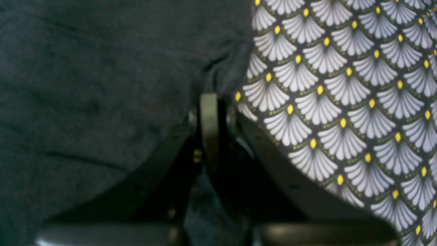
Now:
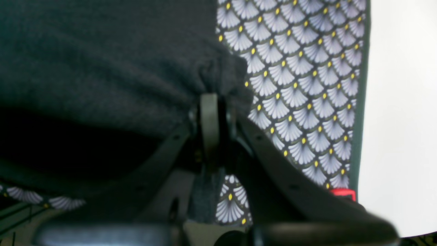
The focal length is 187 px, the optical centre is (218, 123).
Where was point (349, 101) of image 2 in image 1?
out of view
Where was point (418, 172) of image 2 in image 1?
out of view
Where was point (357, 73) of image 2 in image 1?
out of view
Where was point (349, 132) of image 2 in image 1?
out of view
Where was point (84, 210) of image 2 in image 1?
on the gripper
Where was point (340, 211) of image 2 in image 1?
on the gripper
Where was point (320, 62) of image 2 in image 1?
out of view
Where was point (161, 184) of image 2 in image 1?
on the gripper
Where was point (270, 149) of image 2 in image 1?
on the gripper
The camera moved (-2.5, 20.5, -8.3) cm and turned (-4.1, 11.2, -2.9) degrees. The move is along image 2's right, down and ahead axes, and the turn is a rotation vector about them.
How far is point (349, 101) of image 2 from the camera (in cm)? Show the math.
In image 1: out of view, so can't triangulate
Estimated depth ≈ 23.0 cm
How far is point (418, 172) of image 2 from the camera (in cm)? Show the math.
In image 1: out of view, so can't triangulate
Estimated depth ≈ 24.8 cm
